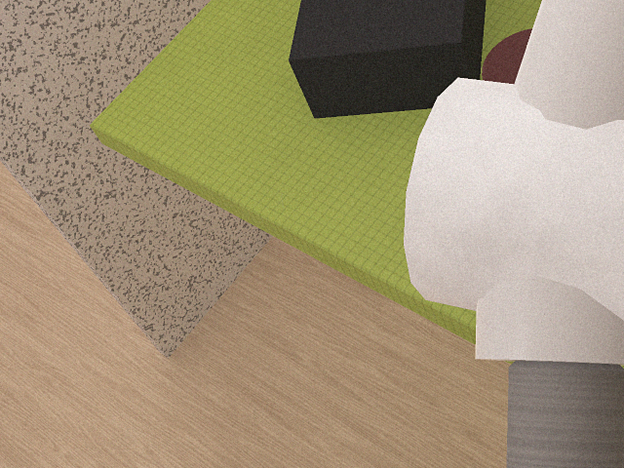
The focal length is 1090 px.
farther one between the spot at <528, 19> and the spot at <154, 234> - the spot at <154, 234>
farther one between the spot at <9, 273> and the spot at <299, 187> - the spot at <9, 273>
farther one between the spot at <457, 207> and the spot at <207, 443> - the spot at <207, 443>
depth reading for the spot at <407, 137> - 86.7cm
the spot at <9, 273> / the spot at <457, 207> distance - 155.8cm
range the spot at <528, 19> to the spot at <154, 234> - 80.0cm
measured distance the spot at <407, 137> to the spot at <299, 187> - 9.4cm
